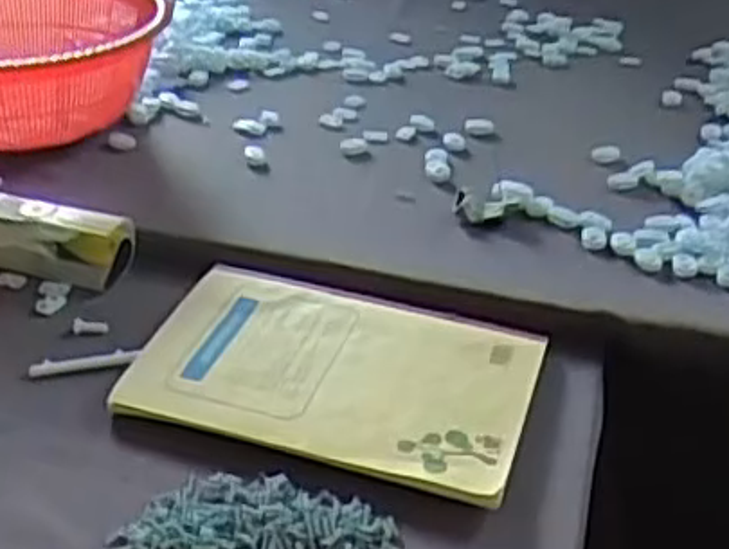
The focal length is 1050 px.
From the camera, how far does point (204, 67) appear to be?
0.941 metres

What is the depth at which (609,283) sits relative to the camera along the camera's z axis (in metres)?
0.662

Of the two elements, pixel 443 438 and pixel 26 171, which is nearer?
pixel 443 438

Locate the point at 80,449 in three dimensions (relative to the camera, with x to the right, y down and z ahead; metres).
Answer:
(-0.145, 0.089, 0.527)

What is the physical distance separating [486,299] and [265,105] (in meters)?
0.315

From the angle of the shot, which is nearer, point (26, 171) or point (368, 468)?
point (368, 468)

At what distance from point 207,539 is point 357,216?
13.29 inches

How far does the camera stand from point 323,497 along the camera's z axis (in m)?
0.501

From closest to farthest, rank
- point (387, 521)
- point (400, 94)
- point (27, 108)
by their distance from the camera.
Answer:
point (387, 521) < point (27, 108) < point (400, 94)

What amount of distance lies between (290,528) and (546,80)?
0.609 meters

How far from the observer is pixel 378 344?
0.601 metres

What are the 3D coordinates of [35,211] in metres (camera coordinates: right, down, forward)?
(-0.210, -0.040, 0.661)

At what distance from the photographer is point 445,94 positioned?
932 millimetres

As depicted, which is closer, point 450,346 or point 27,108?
point 450,346

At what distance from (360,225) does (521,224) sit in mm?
117

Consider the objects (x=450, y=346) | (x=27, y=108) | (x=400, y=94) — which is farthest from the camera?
(x=400, y=94)

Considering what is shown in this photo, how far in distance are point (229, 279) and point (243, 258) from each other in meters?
0.034

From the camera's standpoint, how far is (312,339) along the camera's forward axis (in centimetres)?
59.7

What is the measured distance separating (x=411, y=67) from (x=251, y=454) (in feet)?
1.825

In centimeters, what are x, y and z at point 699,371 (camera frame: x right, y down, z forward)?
(19.1, 5.6, 60.8)

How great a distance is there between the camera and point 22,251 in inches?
26.16

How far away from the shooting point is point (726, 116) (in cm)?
91.3

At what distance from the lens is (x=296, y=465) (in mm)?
518
